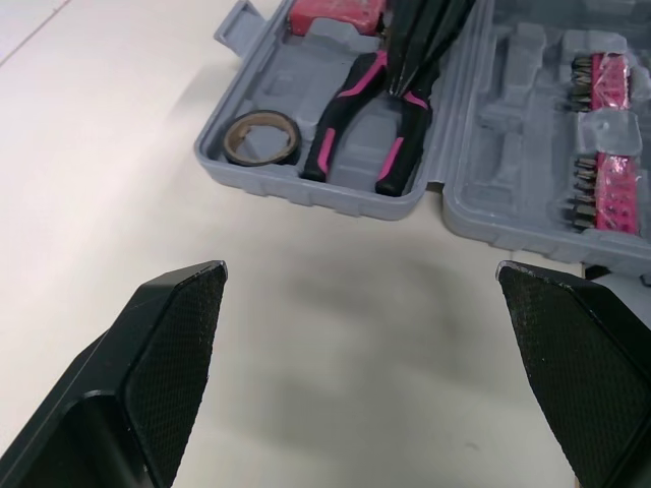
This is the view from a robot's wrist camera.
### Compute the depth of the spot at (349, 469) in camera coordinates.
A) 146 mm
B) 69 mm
A)

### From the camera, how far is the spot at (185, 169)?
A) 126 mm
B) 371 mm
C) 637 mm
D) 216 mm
D)

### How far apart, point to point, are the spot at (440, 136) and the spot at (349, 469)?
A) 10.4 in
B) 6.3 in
B)

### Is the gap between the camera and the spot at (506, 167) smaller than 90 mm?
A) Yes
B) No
B)

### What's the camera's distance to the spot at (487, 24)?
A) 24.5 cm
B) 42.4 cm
A)

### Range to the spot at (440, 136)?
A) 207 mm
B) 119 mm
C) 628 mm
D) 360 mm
A)

